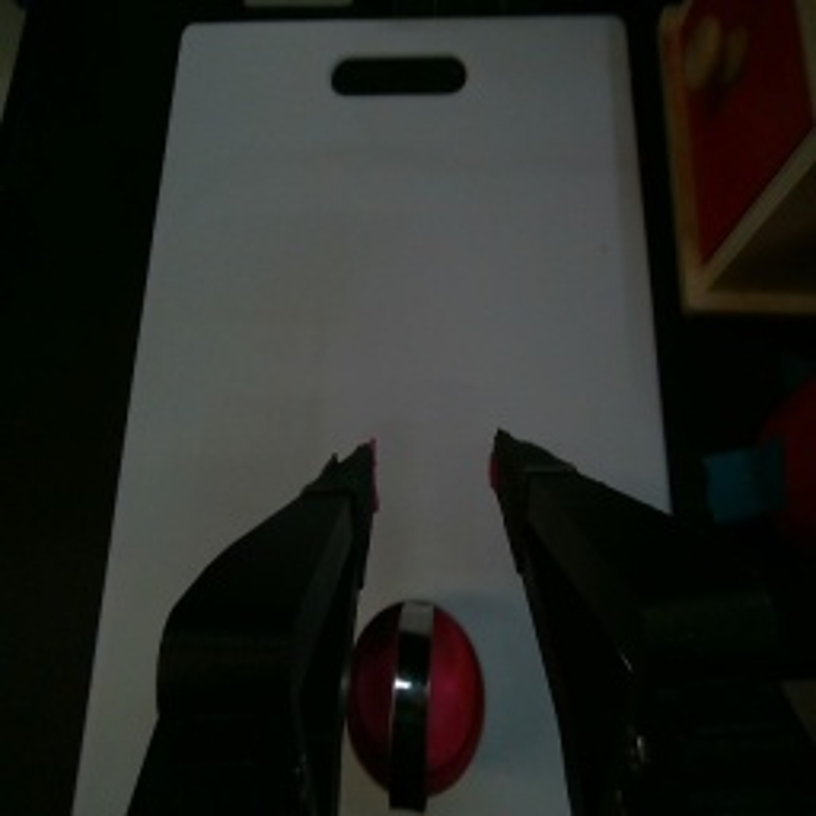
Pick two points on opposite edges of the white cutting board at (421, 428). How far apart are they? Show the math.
Physical size ≈ 25.4 cm
Opposite edges: (136, 388), (663, 462)
Size in the image = √((663 - 136)² + (462 - 388)²) = 532 px
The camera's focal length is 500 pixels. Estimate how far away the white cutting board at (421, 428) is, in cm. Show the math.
Distance from the camera = focal length × physical size / size in the image = 500 × 25.4 / 532 = 23.9 cm
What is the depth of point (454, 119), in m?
0.271
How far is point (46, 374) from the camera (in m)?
0.252
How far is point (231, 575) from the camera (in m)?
0.082
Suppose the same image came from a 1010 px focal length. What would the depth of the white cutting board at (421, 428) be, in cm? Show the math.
Distance from the camera = focal length × physical size / size in the image = 1010 × 25.4 / 532 = 48.2 cm
